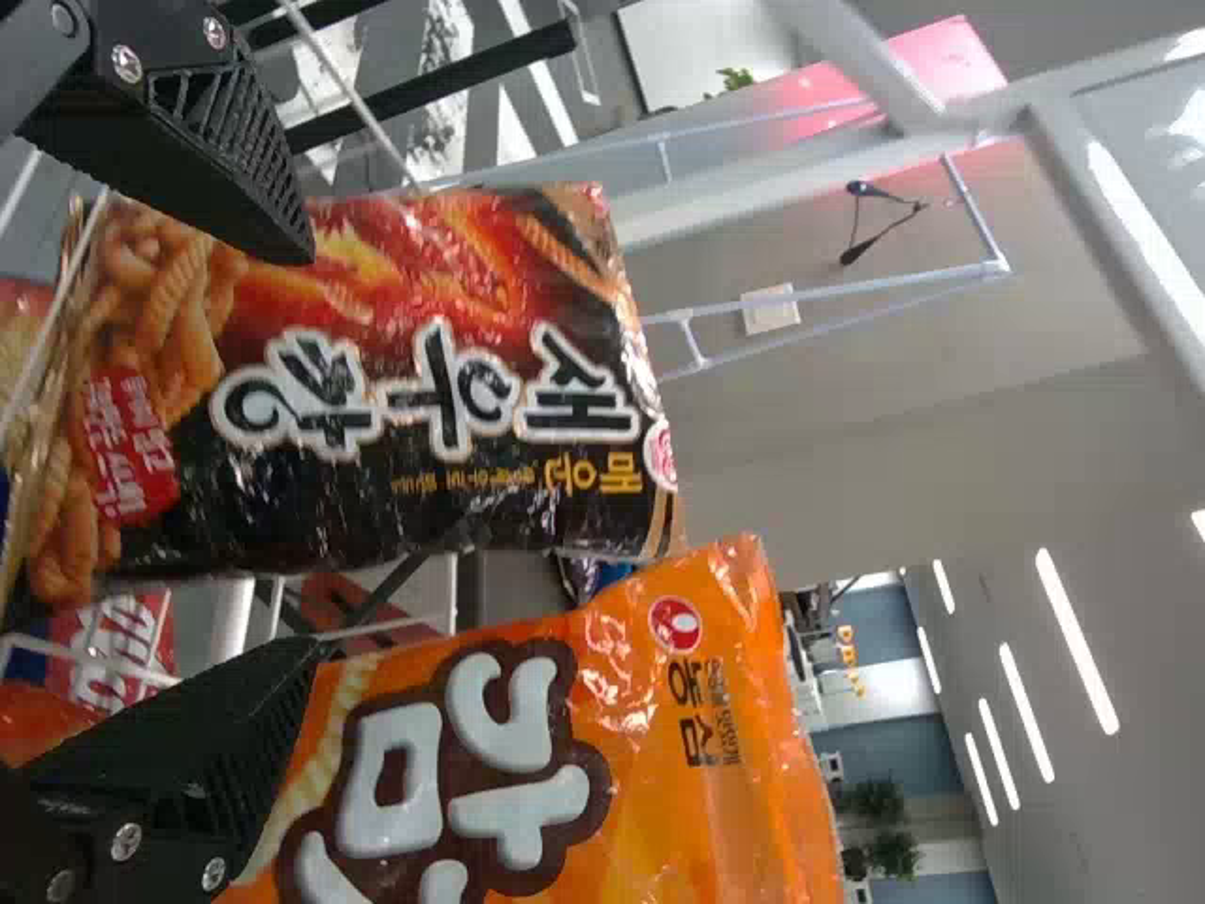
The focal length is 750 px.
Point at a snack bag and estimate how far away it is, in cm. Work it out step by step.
Position in the image: (437, 387)
Endpoints: (62, 405), (646, 358)
Span in the image = √((646 − 62)² + (405 − 358)²) = 586 px
Actual span ≈ 18.9 cm
Depth = focal length × actual span / span in the image = 750 × 18.9 / 586 = 24.2 cm
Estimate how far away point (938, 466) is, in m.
1.53
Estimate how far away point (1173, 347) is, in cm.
21.8
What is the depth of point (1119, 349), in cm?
135.2
